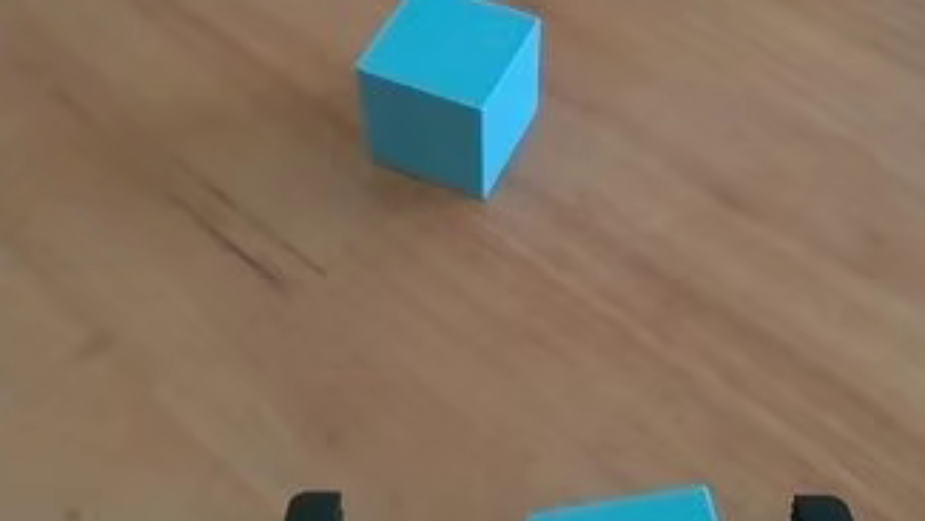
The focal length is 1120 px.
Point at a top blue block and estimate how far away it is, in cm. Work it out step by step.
Pixel: (448, 46)
Endpoints: (385, 24), (507, 63)
Span in the image = sqrt((507 - 385)^2 + (63 - 24)^2) = 128 px
Physical span ≈ 2.9 cm
Depth = focal length * physical span / span in the image = 1120 * 2.9 / 128 = 25.4 cm
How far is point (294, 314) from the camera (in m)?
0.235
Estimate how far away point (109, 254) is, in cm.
24.4
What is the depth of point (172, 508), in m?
0.209
